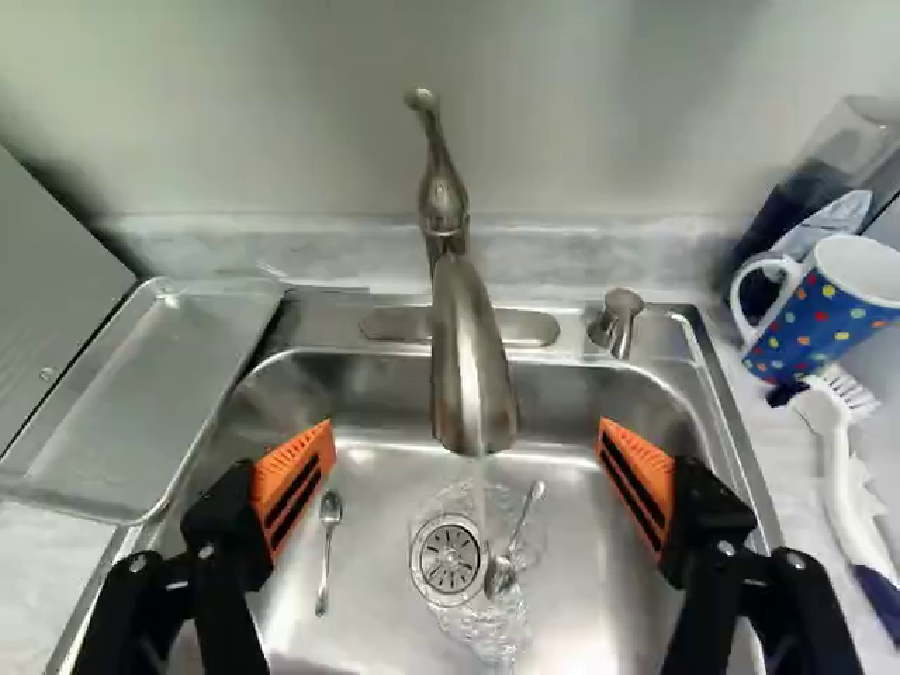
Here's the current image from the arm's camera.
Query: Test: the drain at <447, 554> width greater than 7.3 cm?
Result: Yes
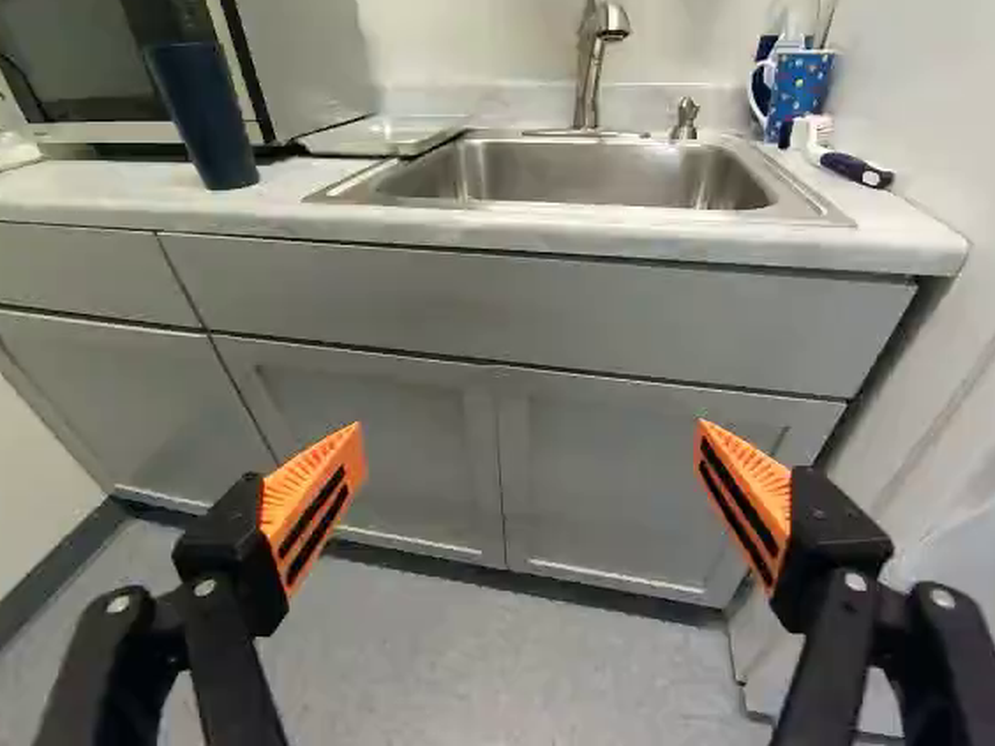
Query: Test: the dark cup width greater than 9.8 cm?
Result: No
